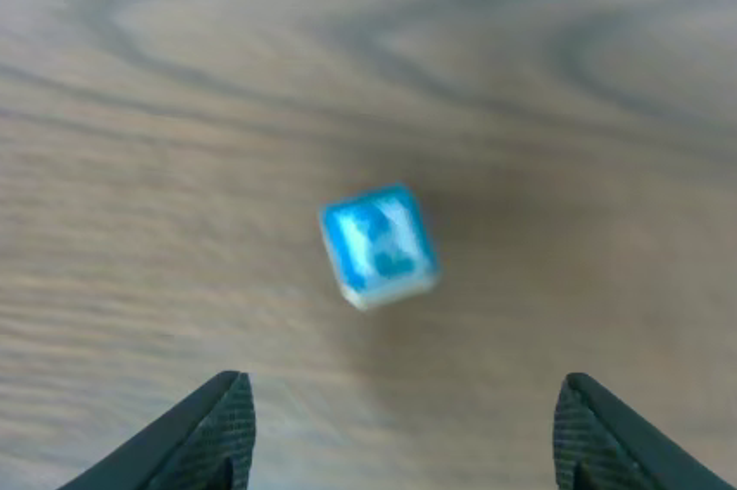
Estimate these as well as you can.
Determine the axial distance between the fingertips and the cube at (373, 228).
9.1 cm

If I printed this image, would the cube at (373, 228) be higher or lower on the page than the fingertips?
higher

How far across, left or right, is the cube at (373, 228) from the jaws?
0.8 cm left

